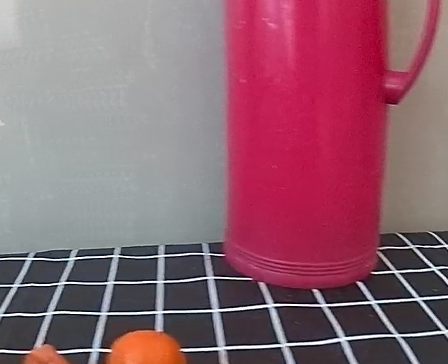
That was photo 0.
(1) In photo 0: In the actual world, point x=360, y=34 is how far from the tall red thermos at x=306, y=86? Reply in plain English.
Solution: roughly 5.6 cm
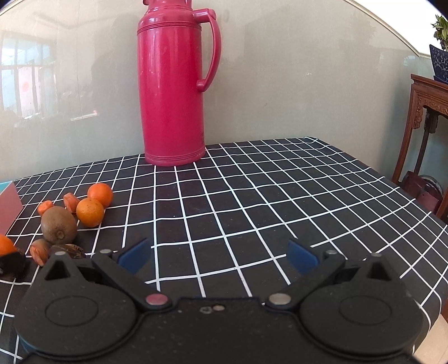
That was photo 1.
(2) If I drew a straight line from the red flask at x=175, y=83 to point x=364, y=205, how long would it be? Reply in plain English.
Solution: Close to 38.0 cm.
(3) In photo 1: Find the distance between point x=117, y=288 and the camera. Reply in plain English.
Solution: About 6.2 cm.
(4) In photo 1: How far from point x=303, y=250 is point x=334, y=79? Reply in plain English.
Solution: ~65.6 cm
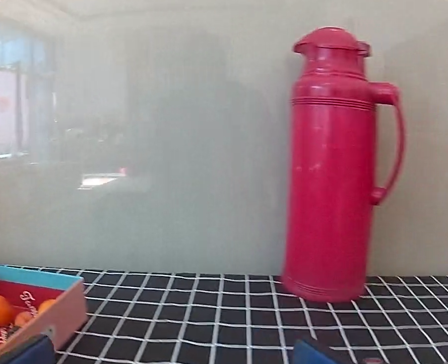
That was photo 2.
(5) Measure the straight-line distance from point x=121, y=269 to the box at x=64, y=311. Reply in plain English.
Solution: It's about 26.9 cm.
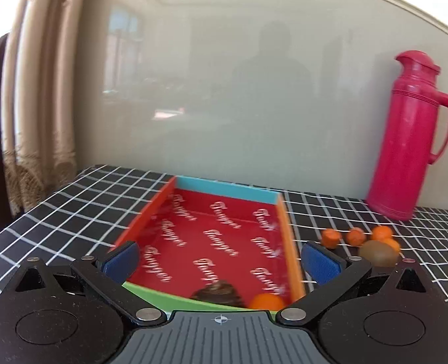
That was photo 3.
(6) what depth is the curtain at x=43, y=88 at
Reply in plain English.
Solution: About 45.1 cm from the camera.
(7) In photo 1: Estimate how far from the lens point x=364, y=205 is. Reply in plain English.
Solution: Depth: 27.2 cm.
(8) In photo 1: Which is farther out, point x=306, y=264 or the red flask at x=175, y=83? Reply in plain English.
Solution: The red flask at x=175, y=83, by depth.
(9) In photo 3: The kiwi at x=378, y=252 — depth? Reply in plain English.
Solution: I'd say 27.1 cm.
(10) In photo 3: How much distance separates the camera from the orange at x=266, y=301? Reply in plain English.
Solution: Depth: 18.4 cm.
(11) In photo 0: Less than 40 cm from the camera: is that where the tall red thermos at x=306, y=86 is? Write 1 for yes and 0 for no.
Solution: 1
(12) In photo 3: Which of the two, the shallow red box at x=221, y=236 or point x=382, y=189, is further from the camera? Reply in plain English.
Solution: My answer is point x=382, y=189.
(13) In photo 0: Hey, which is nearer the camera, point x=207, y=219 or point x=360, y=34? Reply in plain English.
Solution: Point x=360, y=34 is closest.
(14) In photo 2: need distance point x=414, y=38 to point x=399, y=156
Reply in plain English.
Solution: approx 26.8 cm
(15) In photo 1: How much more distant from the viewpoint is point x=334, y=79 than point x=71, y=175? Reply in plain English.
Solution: By about 15.4 cm.
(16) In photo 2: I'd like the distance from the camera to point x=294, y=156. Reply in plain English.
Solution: Approximately 52.8 cm.
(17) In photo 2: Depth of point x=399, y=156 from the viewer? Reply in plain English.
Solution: It's about 46.6 cm away.
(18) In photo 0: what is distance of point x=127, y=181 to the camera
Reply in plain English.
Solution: About 46.1 cm.
